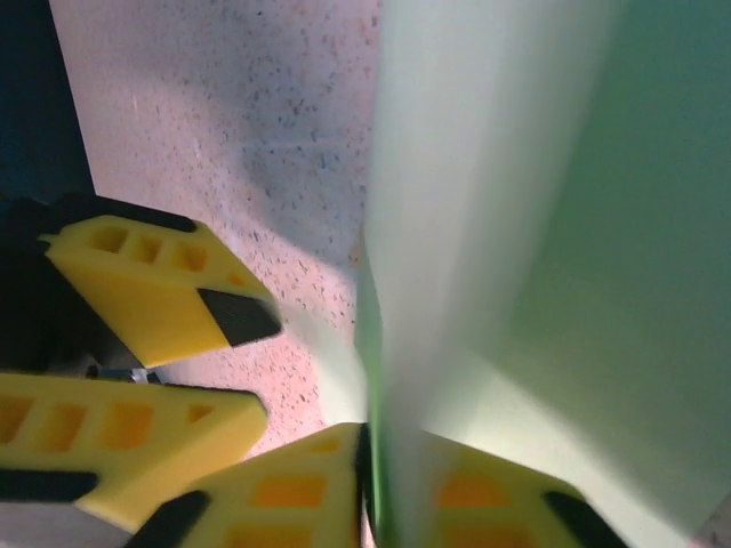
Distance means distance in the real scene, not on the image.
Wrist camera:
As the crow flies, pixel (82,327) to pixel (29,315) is 0.6in.
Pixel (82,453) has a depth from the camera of 3.5in.
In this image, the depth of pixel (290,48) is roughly 5.4in.
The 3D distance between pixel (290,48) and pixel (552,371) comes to 4.7in.
